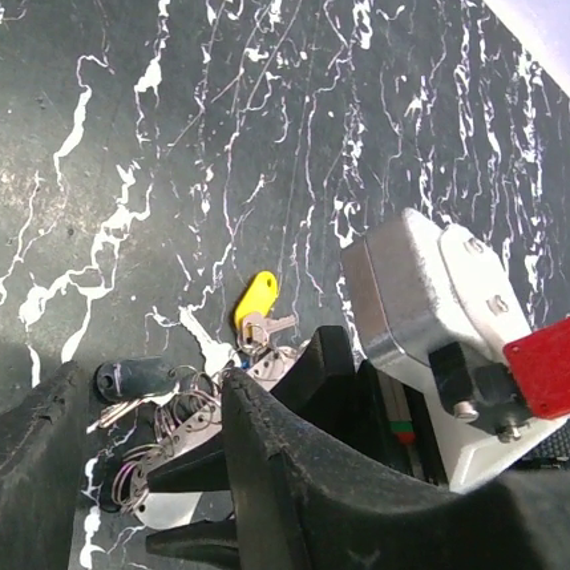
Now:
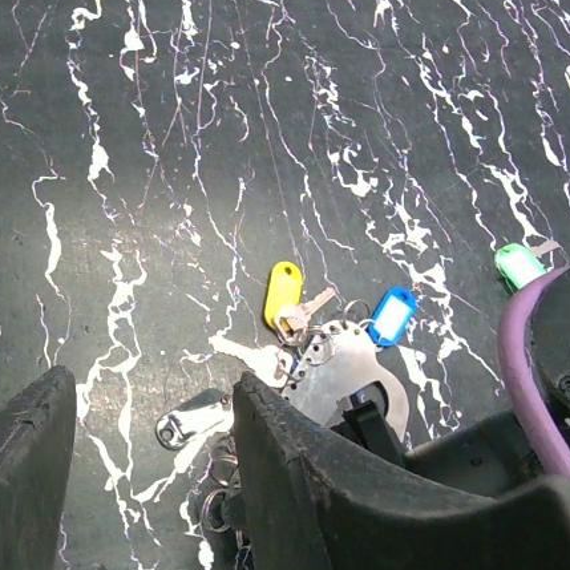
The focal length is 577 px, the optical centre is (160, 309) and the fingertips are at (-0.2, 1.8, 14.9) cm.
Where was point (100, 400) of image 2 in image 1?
[55, 314]
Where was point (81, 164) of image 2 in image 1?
[134, 69]
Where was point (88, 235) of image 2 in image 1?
[111, 142]
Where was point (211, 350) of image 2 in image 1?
[177, 319]
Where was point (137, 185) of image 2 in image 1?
[175, 123]
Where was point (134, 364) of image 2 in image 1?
[102, 295]
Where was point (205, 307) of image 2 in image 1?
[187, 275]
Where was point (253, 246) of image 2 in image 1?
[248, 243]
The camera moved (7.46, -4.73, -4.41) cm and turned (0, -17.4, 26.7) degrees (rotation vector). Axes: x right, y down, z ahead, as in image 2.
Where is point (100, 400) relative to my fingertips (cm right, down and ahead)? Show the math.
Match in image 1: (55, 314)
Lens distortion: small
Corrected for the turn = (55, 314) rotated by (0, 17.4, -26.7) degrees = (239, 320)
Parallax in x = 239 - 100 = 139 px
Pixels from centre = 239 - 160 = 79 px
Depth = (focal length × move right - pixels from centre × move ahead) / parallax = (577 × 7.46 - 79 × (-4.41)) / 139 = (4304.42 - (-348.39)) / 139 = 4652.81 / 139 = 33.5 cm
Right of the camera = (x - centre x) × depth / focal length = (100 - 160) × 33.5 / 577 = -3.5 cm
Down from the camera = (y - centre y) × depth / focal length = (400 - 309) × 33.5 / 577 = 5.3 cm
From the fingertips = (right, down, depth) - fingertips = (-3.5, 5.3, 33.5) - (-0.2, 1.8, 14.9) = (-3.3, 3.5, 18.6) cm
Is that point where the fingertips would close? no
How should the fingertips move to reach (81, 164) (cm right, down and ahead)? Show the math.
Match in image 1: (134, 69)
Lens distortion: small
Corrected for the turn = (134, 69) rotated by (0, 17.4, -26.7) degrees = (198, 65)
Parallax in x = 198 - 81 = 117 px
Pixels from centre = 198 - 160 = 38 px
Depth = (focal length × move right - pixels from centre × move ahead) / parallax = (577 × 7.46 - 38 × (-4.41)) / 117 = (4304.42 - (-167.58)) / 117 = 4472 / 117 = 38.2 cm
Right of the camera = (x - centre x) × depth / focal length = (81 - 160) × 38.2 / 577 = -5.2 cm
Down from the camera = (y - centre y) × depth / focal length = (164 - 309) × 38.2 / 577 = -9.6 cm
From the fingertips = (right, down, depth) - fingertips = (-5.2, -9.6, 38.2) - (-0.2, 1.8, 14.9) = (-5.0, -11.4, 23.3) cm
Is that point where the fingertips would close? no
